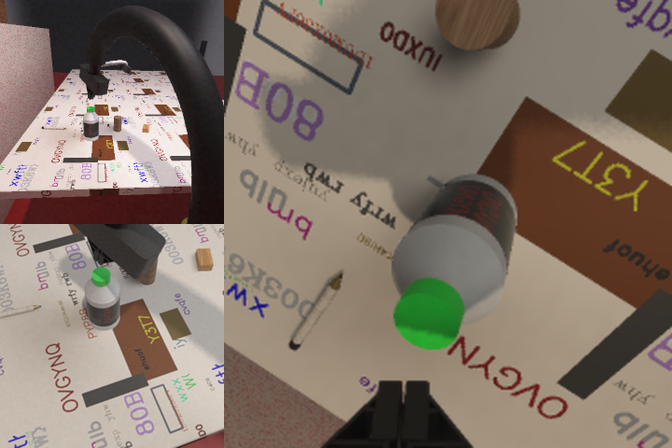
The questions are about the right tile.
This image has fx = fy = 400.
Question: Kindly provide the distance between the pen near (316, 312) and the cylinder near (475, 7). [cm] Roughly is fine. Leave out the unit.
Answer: 28

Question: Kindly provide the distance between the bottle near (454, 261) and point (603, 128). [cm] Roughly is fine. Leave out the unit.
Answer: 13

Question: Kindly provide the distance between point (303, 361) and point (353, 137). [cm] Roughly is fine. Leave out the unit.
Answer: 24

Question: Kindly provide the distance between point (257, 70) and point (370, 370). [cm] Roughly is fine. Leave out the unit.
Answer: 28

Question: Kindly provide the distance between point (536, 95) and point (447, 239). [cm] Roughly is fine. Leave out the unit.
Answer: 12

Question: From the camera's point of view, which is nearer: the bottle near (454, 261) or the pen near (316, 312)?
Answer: bottle

